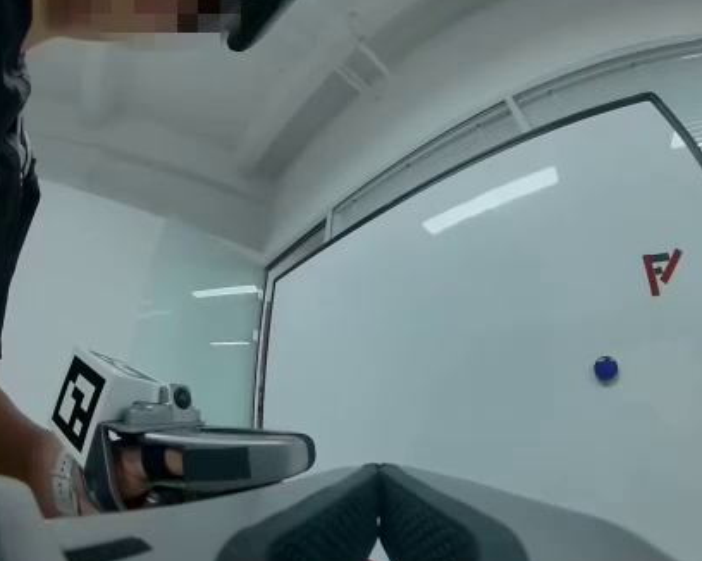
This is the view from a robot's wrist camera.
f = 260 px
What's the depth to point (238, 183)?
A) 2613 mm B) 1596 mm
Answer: A) 2613 mm
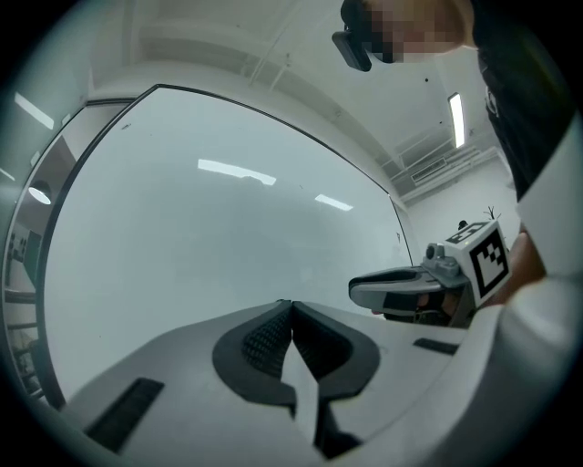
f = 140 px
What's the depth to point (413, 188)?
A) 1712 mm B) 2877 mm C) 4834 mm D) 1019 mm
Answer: B) 2877 mm
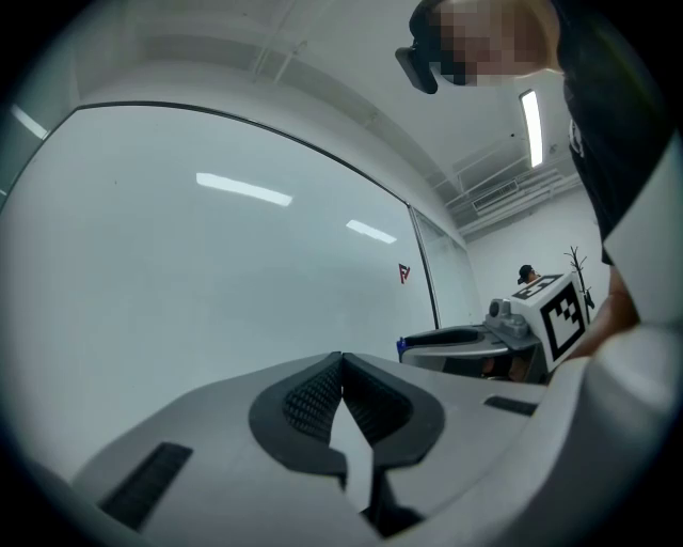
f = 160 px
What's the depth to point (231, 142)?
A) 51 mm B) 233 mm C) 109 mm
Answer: B) 233 mm
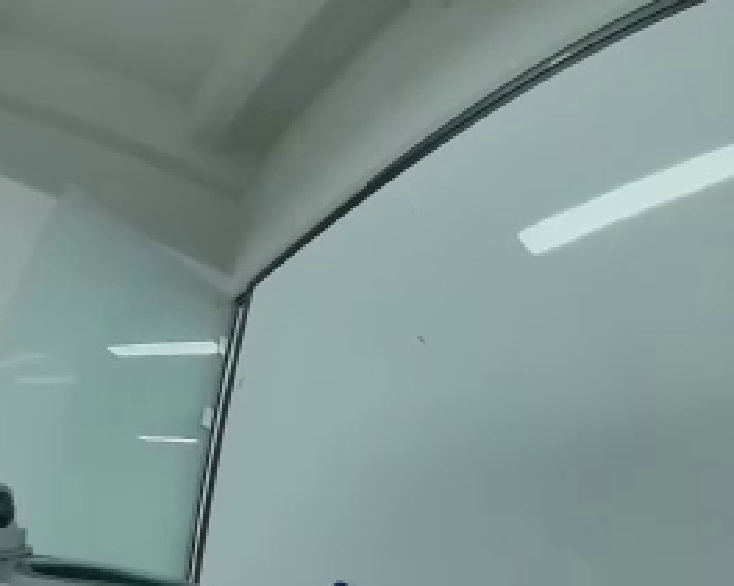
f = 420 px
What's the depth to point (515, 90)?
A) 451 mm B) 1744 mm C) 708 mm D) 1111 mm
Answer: A) 451 mm
